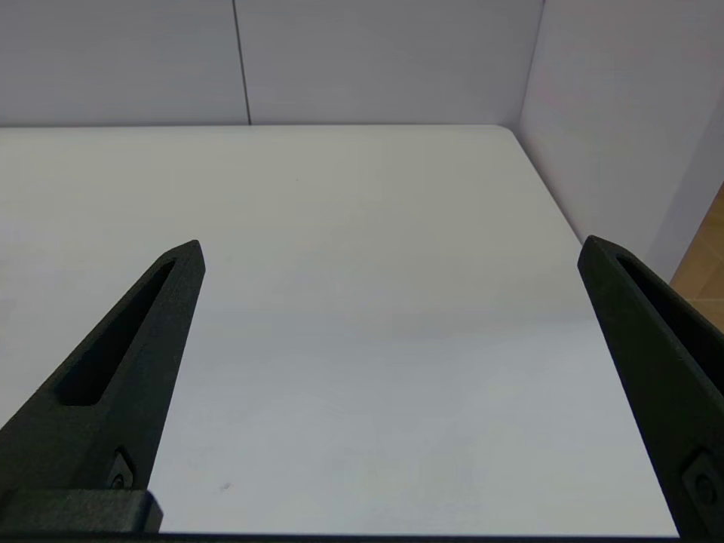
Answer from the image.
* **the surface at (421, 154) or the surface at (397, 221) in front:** The surface at (397, 221)
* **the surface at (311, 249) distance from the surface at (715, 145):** 30.5 cm
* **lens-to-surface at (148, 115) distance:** 66.0 cm
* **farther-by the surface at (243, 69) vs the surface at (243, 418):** 31.8 cm
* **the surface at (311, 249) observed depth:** 45.0 cm
